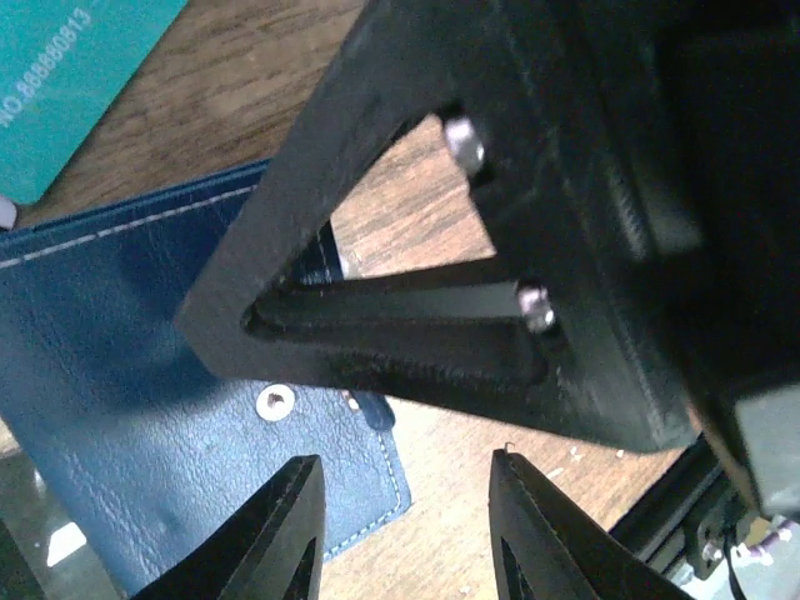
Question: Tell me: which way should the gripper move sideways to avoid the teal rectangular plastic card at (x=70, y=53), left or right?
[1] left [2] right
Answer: 2

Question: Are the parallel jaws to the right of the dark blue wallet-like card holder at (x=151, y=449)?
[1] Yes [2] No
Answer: 1

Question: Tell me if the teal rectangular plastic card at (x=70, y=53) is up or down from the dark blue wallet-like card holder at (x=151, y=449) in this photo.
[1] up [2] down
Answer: 1

